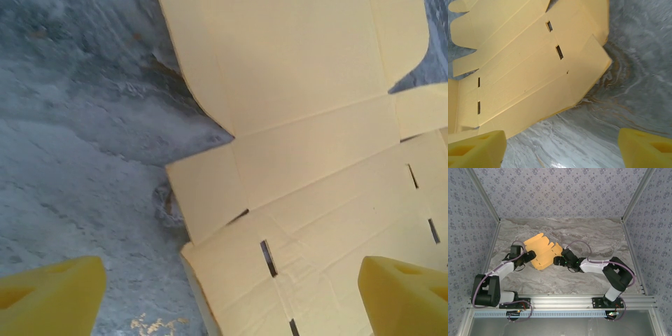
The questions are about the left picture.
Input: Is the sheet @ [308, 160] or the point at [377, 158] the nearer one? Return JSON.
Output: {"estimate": "sheet @ [308, 160]"}
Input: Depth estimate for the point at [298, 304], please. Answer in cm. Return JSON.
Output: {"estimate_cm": 15.5}
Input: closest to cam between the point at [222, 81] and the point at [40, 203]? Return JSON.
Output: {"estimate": "point at [40, 203]"}
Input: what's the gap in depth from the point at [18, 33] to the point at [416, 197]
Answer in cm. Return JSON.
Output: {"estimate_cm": 11.4}
